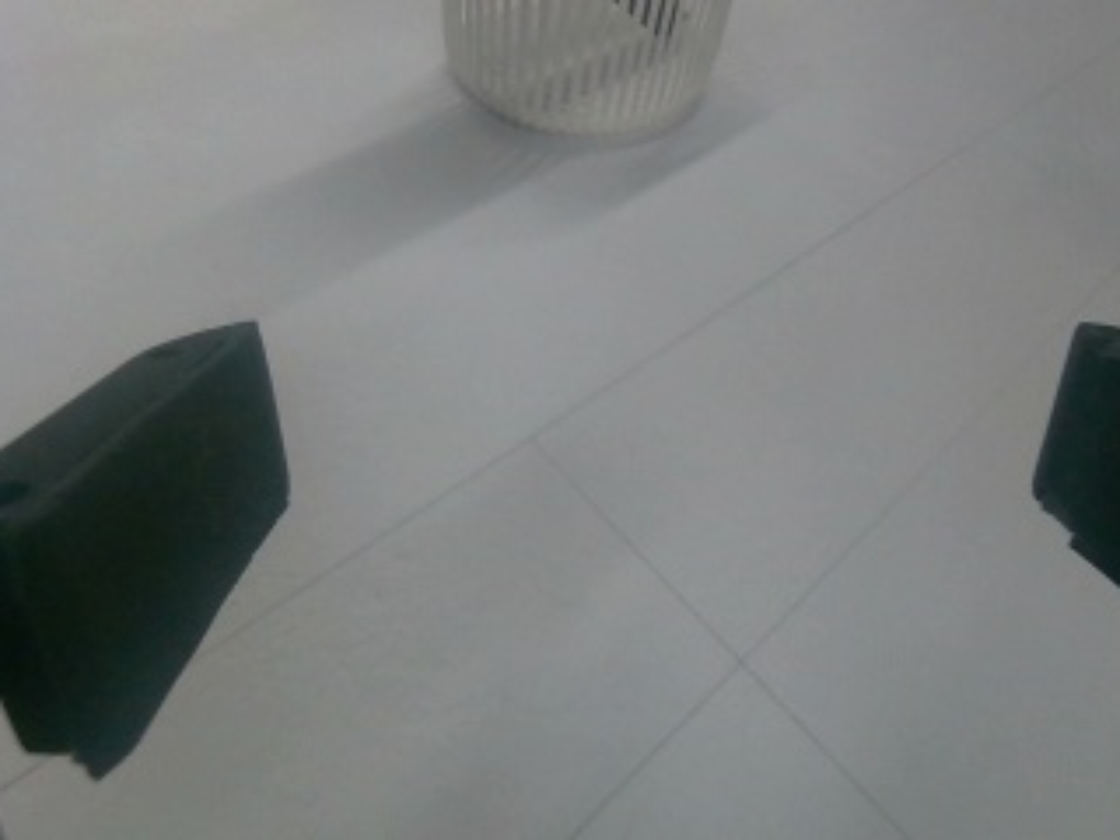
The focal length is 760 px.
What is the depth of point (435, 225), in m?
0.29
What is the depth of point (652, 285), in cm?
28.9
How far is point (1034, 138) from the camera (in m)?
0.39
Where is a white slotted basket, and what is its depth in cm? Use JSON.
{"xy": [582, 64], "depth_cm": 29.1}
